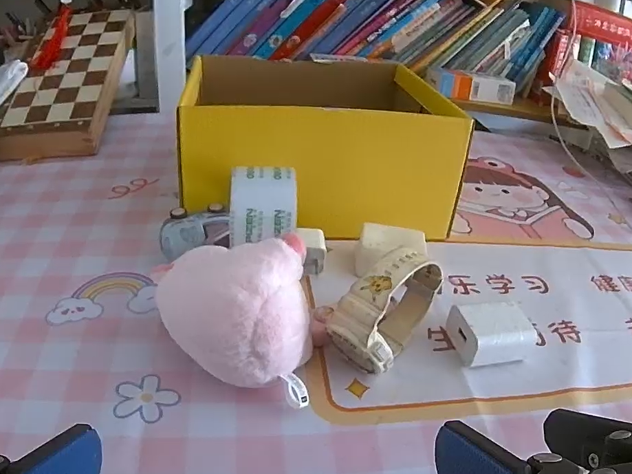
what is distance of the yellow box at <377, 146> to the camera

38.6 centimetres

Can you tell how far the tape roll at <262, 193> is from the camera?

33.9 centimetres

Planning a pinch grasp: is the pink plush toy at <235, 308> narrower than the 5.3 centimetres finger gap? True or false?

False

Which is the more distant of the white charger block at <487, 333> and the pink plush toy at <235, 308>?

The white charger block

